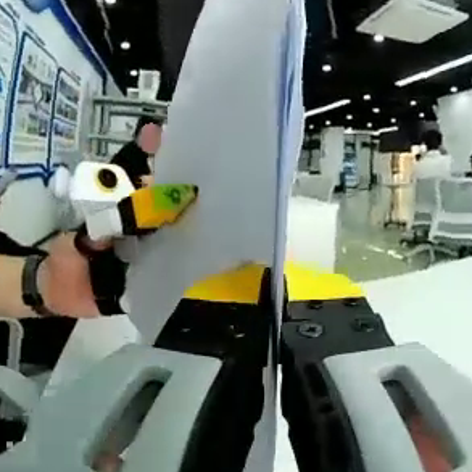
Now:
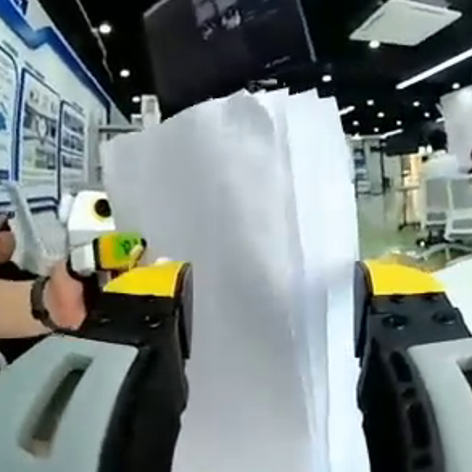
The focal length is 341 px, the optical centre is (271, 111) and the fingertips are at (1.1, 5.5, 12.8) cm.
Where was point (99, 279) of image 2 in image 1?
[117, 251]
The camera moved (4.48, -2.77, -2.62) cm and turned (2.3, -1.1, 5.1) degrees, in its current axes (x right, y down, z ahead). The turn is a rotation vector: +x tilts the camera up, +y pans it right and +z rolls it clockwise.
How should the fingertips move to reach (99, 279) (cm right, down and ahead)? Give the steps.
Same point in image 1: (117, 251)
Lens distortion: too large to triangulate
Estimated depth ≈ 25.4 cm
Right of the camera ≈ -15.7 cm
Down from the camera ≈ 15.3 cm
From the fingertips = (right, down, depth) - fingertips = (-15.7, 15.3, 25.4) - (1.1, 5.5, 12.8) = (-16.8, 9.8, 12.6) cm
Between the fingers? no
